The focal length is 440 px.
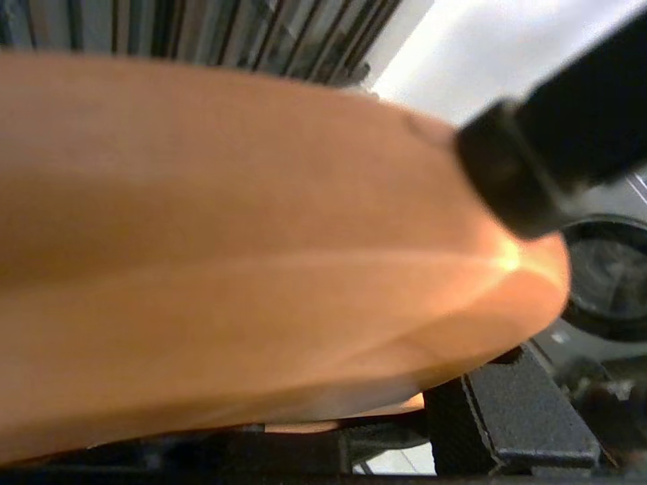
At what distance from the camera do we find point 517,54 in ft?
4.165

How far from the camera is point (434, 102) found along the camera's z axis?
4.918 feet

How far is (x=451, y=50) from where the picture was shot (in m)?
1.369

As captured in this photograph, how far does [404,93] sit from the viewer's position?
1.550 meters

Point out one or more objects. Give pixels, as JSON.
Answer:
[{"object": "washing machine door", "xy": [632, 275]}, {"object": "wooden hanger", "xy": [172, 236]}]

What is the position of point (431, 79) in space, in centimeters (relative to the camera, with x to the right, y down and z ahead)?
(35.4, -53.3, 146.4)

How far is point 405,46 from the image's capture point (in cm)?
140.9

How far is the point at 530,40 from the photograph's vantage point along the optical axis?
1.232 meters

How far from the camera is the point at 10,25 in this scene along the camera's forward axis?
575 mm

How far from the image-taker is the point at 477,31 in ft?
4.254

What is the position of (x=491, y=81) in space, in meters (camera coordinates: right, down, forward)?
(0.504, -0.484, 1.348)
